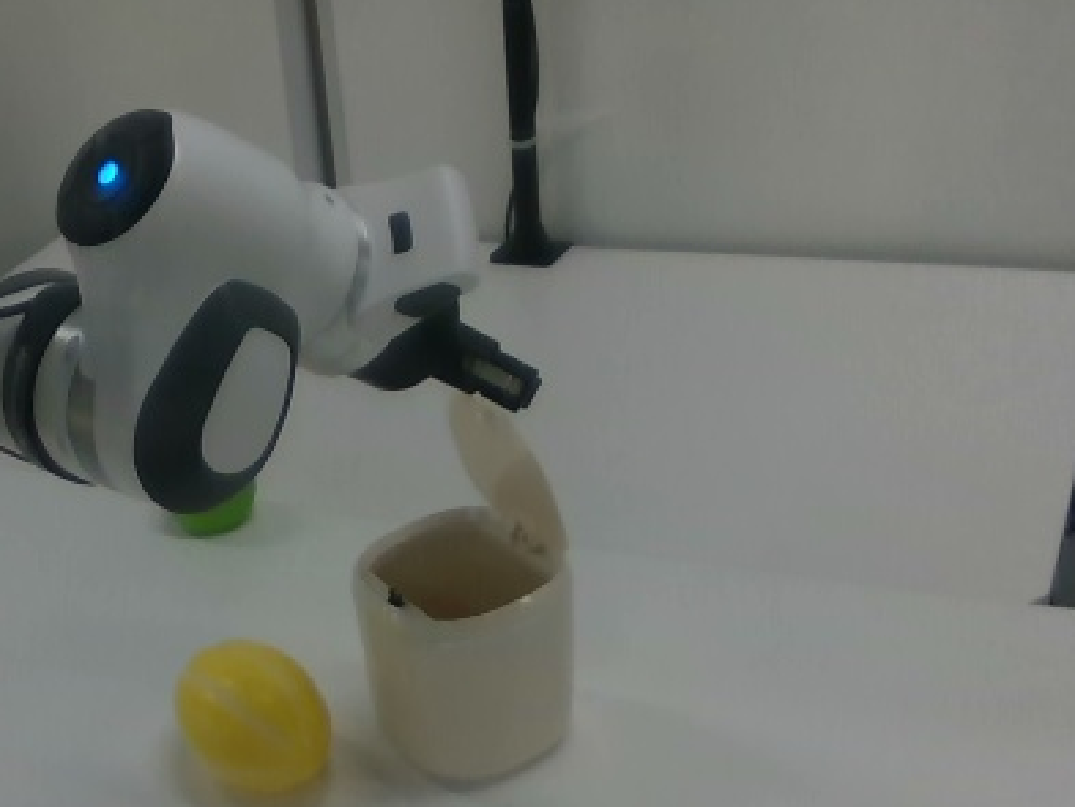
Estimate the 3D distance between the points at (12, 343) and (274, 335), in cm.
13.5
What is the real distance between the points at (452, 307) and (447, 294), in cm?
6.8
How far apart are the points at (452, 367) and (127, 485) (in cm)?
21.8
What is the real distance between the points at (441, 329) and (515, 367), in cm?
5.4
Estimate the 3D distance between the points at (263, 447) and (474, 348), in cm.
17.6
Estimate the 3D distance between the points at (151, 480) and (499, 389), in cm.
24.7
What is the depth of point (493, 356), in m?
0.955
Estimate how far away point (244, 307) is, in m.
0.759
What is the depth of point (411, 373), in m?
0.892
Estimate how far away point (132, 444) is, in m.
0.758
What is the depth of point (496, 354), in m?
0.956
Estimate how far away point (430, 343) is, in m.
0.882
